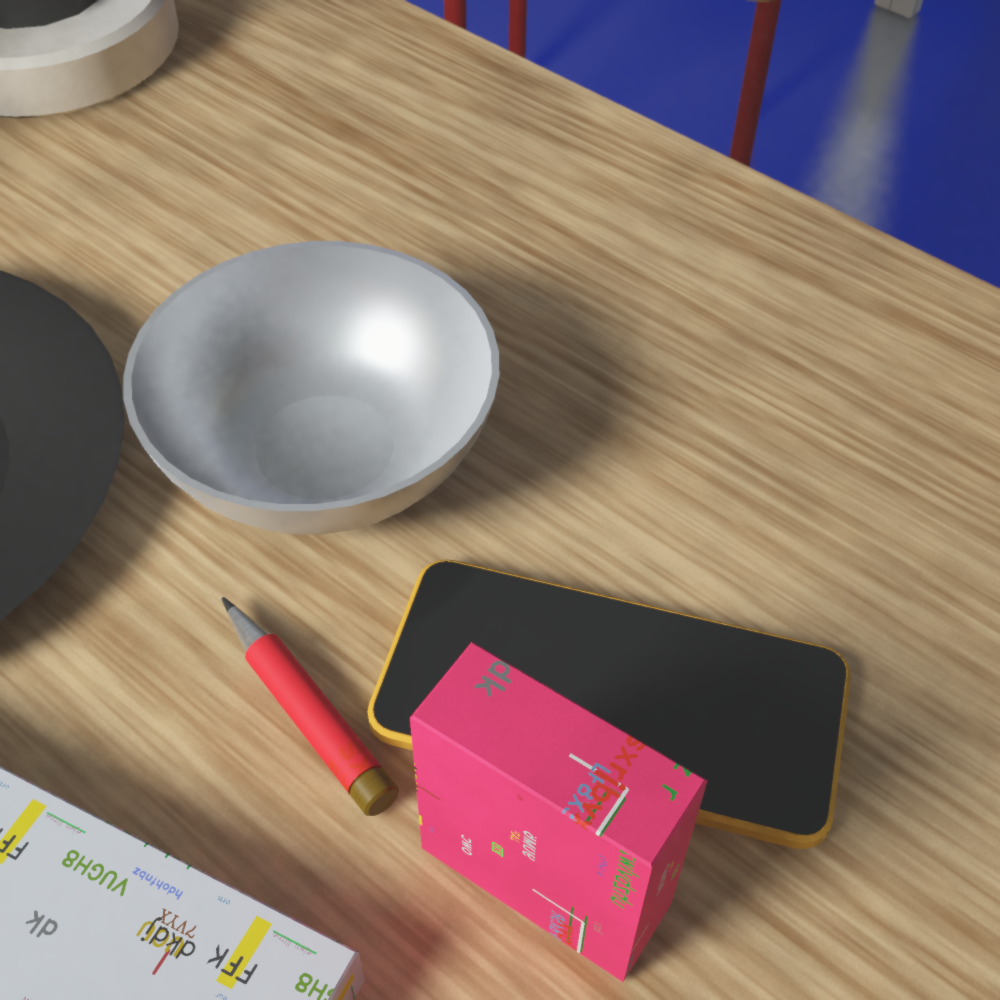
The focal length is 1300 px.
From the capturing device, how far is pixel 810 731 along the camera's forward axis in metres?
0.448

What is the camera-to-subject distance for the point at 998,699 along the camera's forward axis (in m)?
0.465

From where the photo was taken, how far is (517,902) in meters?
0.409

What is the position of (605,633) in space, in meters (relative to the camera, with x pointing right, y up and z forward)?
(0.038, -0.048, 0.471)

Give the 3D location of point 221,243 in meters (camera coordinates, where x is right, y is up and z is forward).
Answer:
(-0.131, 0.121, 0.614)

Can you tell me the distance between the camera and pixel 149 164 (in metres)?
0.650

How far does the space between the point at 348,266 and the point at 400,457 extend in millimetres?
84

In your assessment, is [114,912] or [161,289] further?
[161,289]

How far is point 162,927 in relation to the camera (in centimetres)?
38.5

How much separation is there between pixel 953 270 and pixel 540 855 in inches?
14.66

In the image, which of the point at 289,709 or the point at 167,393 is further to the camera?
the point at 167,393

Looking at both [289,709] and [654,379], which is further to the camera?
[654,379]

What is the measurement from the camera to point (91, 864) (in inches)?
15.61

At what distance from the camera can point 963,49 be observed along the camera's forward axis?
2.216 meters

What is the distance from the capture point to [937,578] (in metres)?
0.498

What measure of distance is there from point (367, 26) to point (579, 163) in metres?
0.166

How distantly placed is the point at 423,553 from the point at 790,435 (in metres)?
0.163

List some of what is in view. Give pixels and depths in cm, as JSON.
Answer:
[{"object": "bowl", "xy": [312, 385], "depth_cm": 55.1}, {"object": "phone", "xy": [646, 686], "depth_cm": 45.8}]
